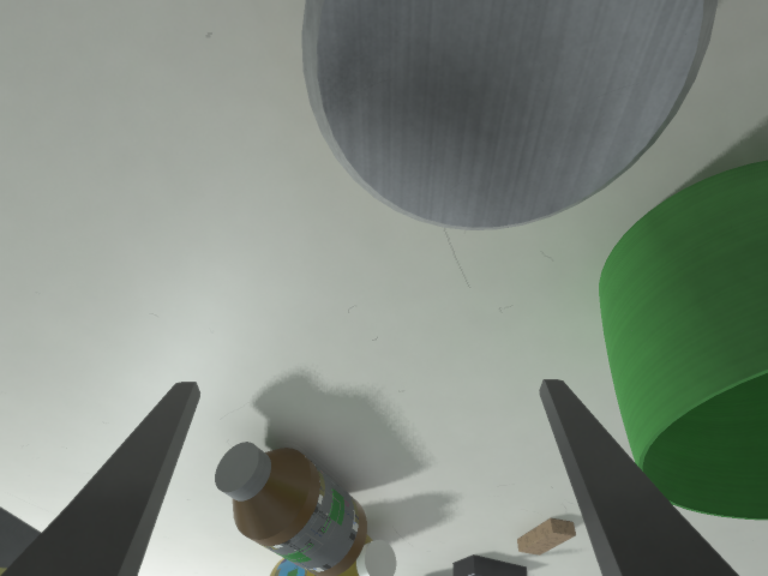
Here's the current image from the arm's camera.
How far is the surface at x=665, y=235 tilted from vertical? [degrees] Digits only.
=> 8
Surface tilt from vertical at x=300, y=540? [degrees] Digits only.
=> 58
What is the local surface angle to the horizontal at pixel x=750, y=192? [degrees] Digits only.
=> 81
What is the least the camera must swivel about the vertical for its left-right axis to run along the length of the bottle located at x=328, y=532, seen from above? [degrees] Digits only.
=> 67
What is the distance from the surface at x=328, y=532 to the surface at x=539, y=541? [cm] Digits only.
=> 19.0
